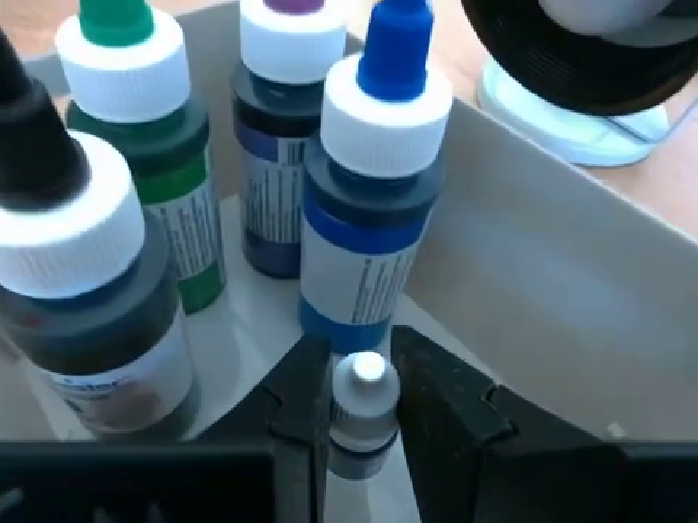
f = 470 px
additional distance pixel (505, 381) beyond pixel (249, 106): 0.049 metres
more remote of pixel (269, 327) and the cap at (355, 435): pixel (269, 327)
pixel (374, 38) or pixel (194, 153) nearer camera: pixel (374, 38)
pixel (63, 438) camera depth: 0.135 metres
